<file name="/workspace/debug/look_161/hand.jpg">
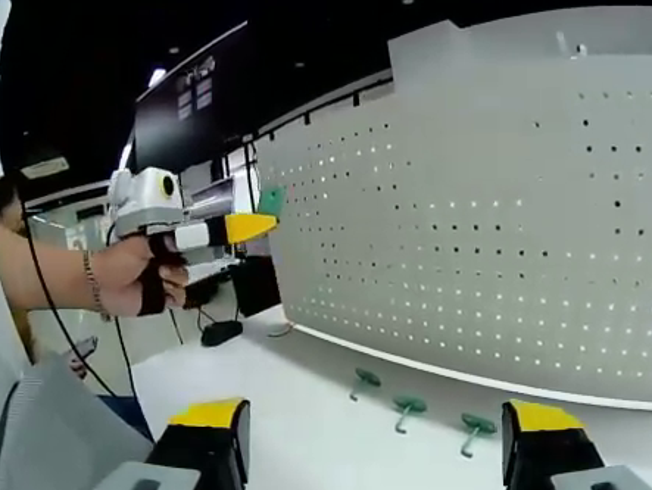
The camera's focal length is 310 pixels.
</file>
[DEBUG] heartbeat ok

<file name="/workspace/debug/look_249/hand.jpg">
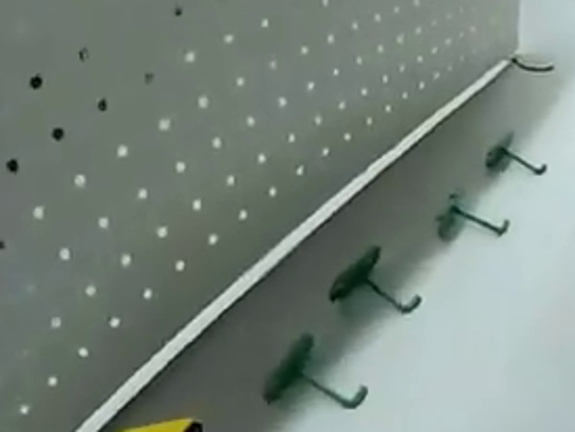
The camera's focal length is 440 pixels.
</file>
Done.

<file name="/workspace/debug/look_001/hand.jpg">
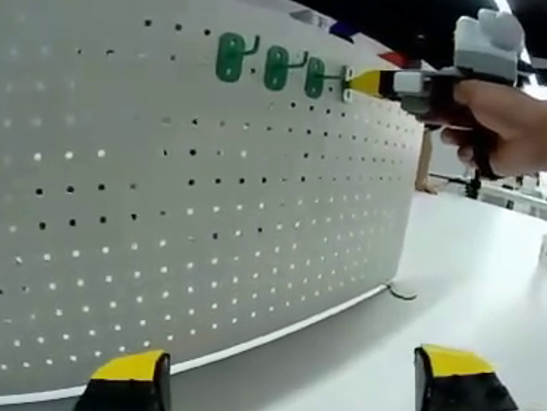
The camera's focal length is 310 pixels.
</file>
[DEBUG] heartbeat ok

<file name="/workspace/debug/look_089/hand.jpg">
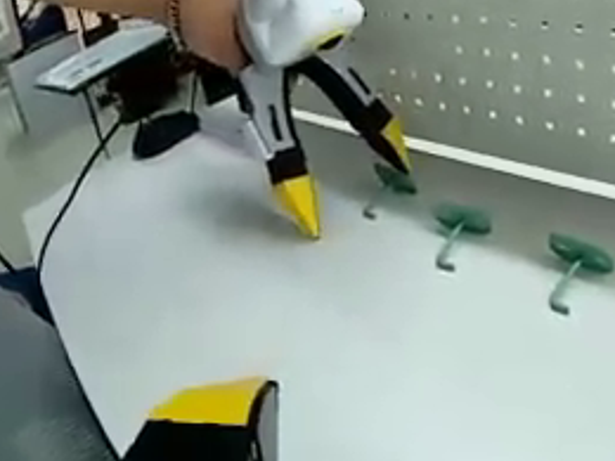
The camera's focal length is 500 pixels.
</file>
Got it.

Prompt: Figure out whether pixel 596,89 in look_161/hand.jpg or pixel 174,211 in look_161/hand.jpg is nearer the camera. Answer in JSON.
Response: {"result": "pixel 596,89 in look_161/hand.jpg"}

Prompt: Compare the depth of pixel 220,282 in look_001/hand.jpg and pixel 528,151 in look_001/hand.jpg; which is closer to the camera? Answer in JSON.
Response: {"result": "pixel 528,151 in look_001/hand.jpg"}

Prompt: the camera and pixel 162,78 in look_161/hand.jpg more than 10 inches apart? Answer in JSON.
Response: {"result": true}

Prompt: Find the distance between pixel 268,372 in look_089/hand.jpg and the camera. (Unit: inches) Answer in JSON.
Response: {"result_in": 11.3}

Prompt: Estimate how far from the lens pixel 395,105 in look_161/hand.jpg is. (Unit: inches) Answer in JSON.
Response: {"result_in": 13.7}

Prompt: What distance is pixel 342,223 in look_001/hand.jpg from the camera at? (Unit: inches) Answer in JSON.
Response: {"result_in": 15.8}

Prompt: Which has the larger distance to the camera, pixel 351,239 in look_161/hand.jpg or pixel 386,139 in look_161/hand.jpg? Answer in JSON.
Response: {"result": "pixel 351,239 in look_161/hand.jpg"}

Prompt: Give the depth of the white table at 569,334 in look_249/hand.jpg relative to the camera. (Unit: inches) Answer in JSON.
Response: {"result_in": 7.9}

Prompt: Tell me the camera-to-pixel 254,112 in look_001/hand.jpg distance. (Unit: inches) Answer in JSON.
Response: {"result_in": 11.0}

